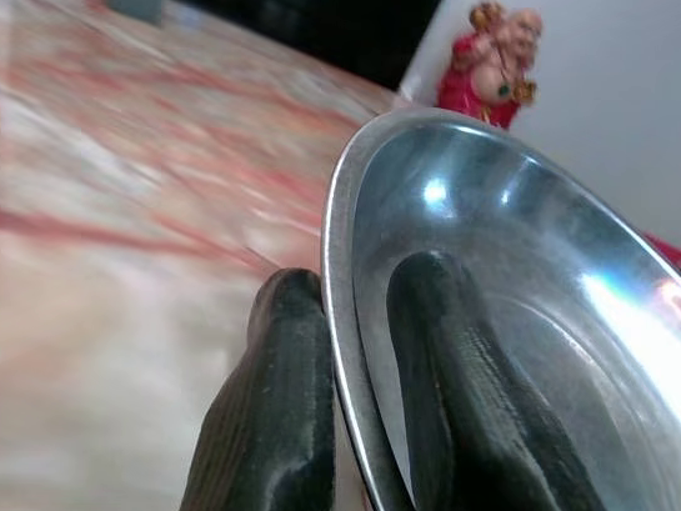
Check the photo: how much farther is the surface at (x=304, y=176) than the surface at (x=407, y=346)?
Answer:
0.357 m
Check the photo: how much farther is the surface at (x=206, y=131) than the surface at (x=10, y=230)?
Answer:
0.203 m
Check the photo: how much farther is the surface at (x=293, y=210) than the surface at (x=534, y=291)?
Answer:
0.179 m
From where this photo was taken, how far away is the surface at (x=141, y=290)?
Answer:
0.234 m
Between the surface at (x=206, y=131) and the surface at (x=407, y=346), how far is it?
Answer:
0.390 m
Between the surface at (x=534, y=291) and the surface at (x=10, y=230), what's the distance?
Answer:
0.230 m
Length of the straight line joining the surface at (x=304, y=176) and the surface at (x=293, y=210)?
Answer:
0.073 m
